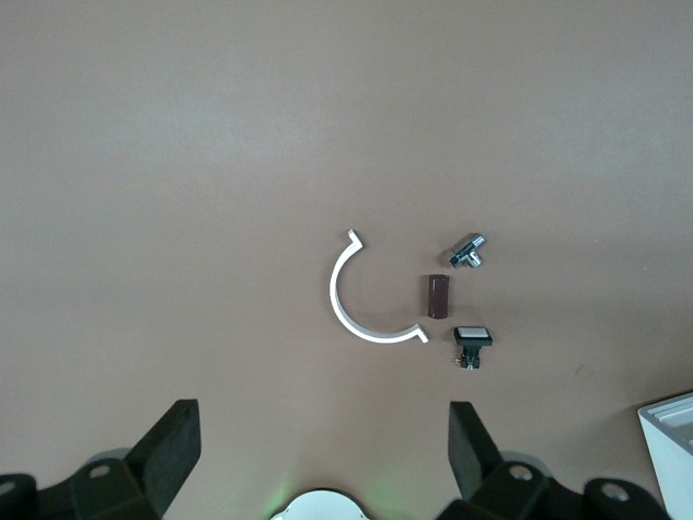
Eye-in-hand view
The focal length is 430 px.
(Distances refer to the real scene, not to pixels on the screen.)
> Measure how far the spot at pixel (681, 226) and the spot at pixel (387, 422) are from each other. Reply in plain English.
The Euclidean distance from the spot at pixel (681, 226) to the spot at pixel (387, 422) measures 52 cm.
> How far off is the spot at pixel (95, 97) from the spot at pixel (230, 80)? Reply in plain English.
As the crow flies, the spot at pixel (230, 80) to the spot at pixel (95, 97) is 20 cm.
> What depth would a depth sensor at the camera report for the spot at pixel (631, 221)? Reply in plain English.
The photo places the spot at pixel (631, 221) at a depth of 60 cm.
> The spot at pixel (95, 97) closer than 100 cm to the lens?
Yes
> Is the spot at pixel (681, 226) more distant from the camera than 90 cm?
No
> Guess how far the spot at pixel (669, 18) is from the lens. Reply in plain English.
The range from the camera to the spot at pixel (669, 18) is 55 cm.
